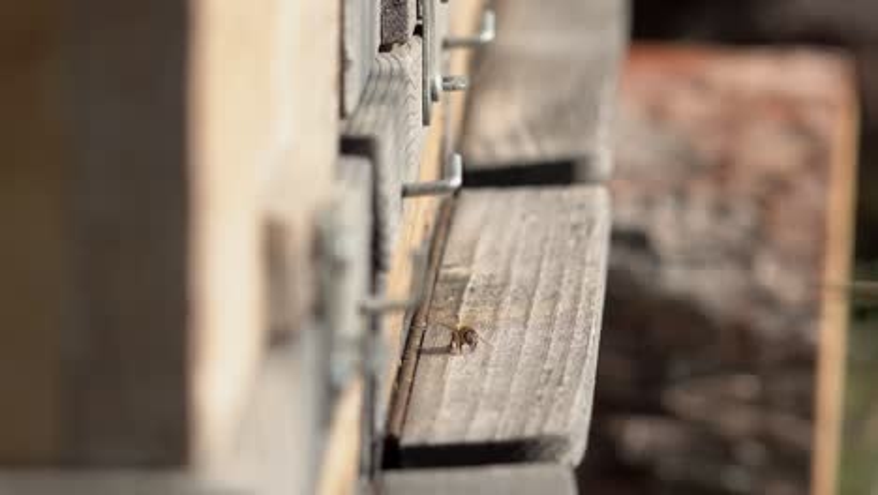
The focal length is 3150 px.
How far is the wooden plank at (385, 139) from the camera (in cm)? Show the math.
Edge pixels: (413, 37), (381, 271)
Actual span ≈ 9.8 cm
Span in pixels = sqrt((413 - 381)^2 + (271 - 37)^2) = 236 px
Distance from the camera = focal length * actual span / span in pixels = 3150 * 9.8 / 236 = 130.8 cm
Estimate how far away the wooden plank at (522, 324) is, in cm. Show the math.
Edge pixels: (522, 188), (490, 464)
Actual span ≈ 12.2 cm
Span in pixels = sqrt((522 - 490)^2 + (464 - 188)^2) = 278 px
Distance from the camera = focal length * actual span / span in pixels = 3150 * 12.2 / 278 = 138.2 cm
